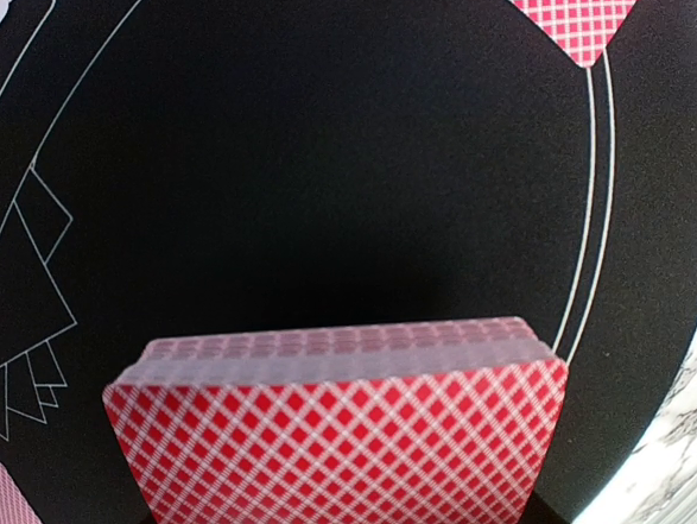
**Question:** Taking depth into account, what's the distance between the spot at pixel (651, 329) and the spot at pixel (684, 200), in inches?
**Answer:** 1.3 inches

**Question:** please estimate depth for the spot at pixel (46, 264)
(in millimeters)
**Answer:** 77 millimeters

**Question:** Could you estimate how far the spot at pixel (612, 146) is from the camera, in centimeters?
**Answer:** 7.1 centimeters

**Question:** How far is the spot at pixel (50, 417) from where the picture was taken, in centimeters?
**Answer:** 8.9 centimeters

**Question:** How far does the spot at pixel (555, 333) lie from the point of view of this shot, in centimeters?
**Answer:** 8.2 centimeters

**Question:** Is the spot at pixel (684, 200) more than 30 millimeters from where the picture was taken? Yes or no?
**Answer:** yes

